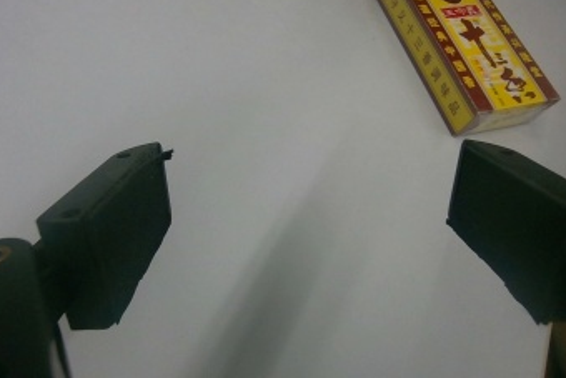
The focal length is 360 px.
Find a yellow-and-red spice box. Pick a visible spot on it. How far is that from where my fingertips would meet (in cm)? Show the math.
Where the fingertips would meet: at (303, 162), depth ≈ 10.8 cm
Yellow-and-red spice box: at (486, 84), depth ≈ 19.3 cm
Forward = object depth - fingertip depth = 19.3 - 10.8 = 8.5 cm
Right of the fingertips ≈ 10.2 cm
Down from the fingertips ≈ -4.6 cm
Straight-line distance = √(forward² + right² + down²) = √(8.5² + 10.2² + (-4.6)²) = 14.1 cm
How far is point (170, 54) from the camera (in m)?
0.19
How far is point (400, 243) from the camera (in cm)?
16.9
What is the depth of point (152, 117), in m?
0.17
